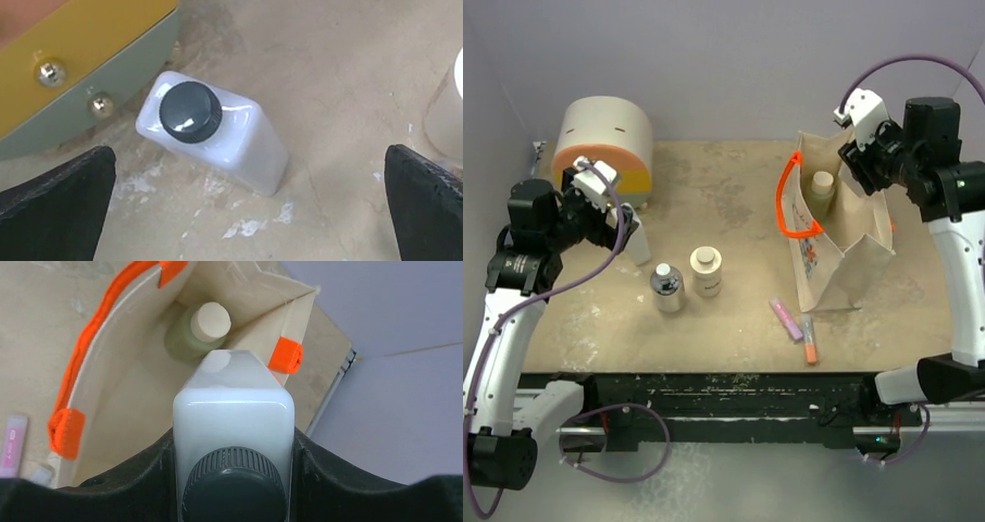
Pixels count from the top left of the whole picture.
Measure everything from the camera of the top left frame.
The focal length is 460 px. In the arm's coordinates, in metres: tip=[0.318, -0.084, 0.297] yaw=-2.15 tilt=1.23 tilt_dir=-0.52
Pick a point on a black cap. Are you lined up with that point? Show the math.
Black cap: pixel (190, 111)
Spot straight below the gripper: (311, 229)
Offset right in the picture ≈ -0.055 m
Offset up in the picture ≈ 0.051 m
Picture right, in the arm's axes = (cos(yaw), sin(yaw)) = (cos(-2.15), sin(-2.15)) = (-0.547, -0.837)
Picture up, in the arm's axes = (-sin(yaw), cos(yaw)) = (0.837, -0.547)
Move = offset right * picture right + offset up * picture up = -0.055 * (-0.547, -0.837) + 0.051 * (0.837, -0.547) = (0.073, 0.018) m
Target = tip + move = (0.318, -0.084) + (0.073, 0.018) = (0.391, -0.066) m
Distance to move = sqrt(0.073^2 + 0.018^2) = 0.075 m
Lined up (within 0.02 m)? 0.075 >= 0.02, so no
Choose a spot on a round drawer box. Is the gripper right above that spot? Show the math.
Round drawer box: pixel (8, 6)
Spot straight below the gripper: (311, 229)
Offset right in the picture ≈ -0.170 m
Offset up in the picture ≈ 0.119 m
Picture right, in the arm's axes = (cos(yaw), sin(yaw)) = (cos(-2.15), sin(-2.15)) = (-0.547, -0.837)
Picture up, in the arm's axes = (-sin(yaw), cos(yaw)) = (0.837, -0.547)
Move = offset right * picture right + offset up * picture up = -0.170 * (-0.547, -0.837) + 0.119 * (0.837, -0.547) = (0.193, 0.077) m
Target = tip + move = (0.318, -0.084) + (0.193, 0.077) = (0.511, -0.007) m
Distance to move = sqrt(0.193^2 + 0.077^2) = 0.208 m
Lined up (within 0.02 m)? 0.208 >= 0.02, so no
